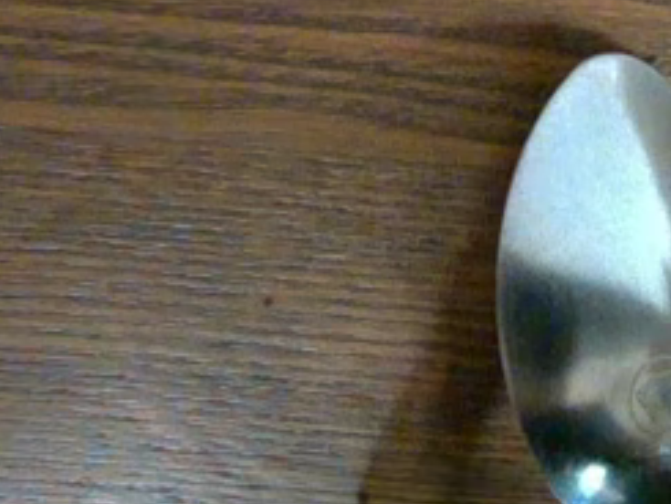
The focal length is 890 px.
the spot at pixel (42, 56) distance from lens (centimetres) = 9.2
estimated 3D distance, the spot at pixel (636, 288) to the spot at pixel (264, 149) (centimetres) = 3.8
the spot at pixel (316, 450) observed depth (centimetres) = 9.7
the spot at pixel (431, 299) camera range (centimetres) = 9.0
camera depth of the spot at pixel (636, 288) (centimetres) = 7.8
